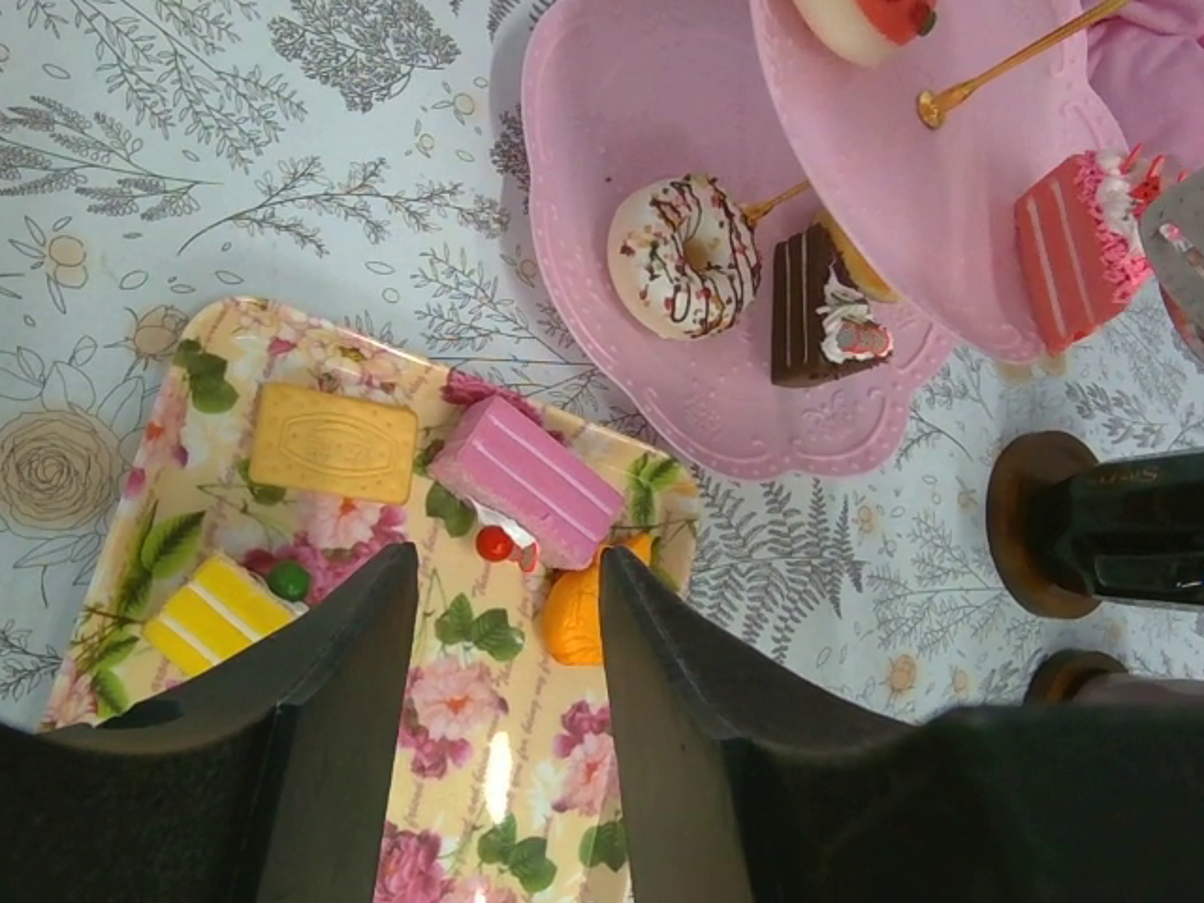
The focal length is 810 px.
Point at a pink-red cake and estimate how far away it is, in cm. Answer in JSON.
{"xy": [1078, 211], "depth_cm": 28.9}
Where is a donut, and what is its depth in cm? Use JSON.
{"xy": [680, 249], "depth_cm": 32.0}
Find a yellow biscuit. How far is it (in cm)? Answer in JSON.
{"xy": [332, 441], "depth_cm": 28.0}
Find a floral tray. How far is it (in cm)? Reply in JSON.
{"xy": [503, 828], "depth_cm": 30.1}
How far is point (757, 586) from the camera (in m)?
0.372
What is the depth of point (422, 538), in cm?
29.8
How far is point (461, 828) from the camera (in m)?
0.293
